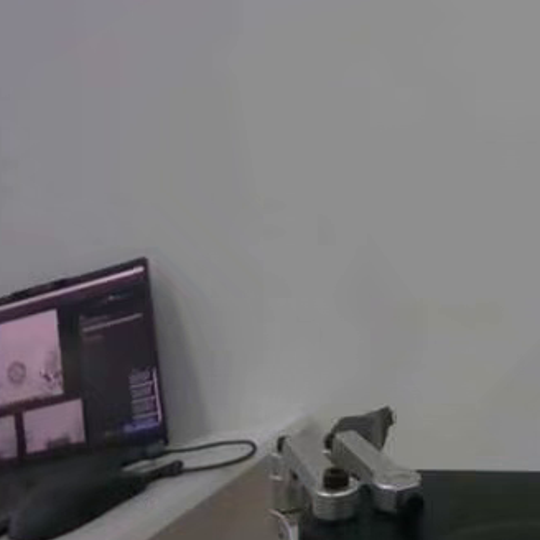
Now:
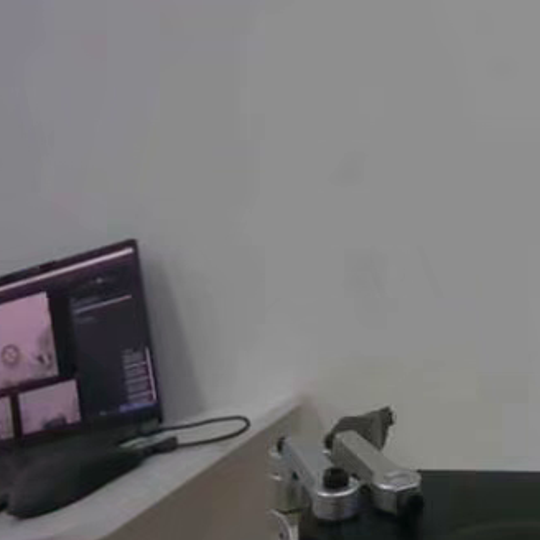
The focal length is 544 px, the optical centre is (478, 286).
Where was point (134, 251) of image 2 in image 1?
[144, 269]
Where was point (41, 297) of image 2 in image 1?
[51, 314]
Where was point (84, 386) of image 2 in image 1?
[90, 405]
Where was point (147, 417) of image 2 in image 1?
[152, 438]
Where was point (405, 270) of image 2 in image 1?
[416, 294]
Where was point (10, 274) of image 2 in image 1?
[23, 290]
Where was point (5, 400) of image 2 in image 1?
[10, 419]
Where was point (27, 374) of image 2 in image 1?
[32, 392]
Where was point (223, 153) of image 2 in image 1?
[235, 174]
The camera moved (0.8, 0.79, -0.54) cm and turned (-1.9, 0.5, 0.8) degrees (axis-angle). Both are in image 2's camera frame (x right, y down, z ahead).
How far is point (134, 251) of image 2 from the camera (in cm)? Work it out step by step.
In image 1: (144, 269)
Lens distortion: small
With the camera's turn undone = (144, 269) rotated by (1.9, -0.5, -0.8) degrees = (137, 256)
Disparity in y = 256 - 251 = 5 px, too small to triangulate
Depth ~ 70.2 cm
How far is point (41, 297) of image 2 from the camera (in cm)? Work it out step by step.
In image 1: (51, 314)
Lens distortion: too large to triangulate
Depth ~ 72.2 cm
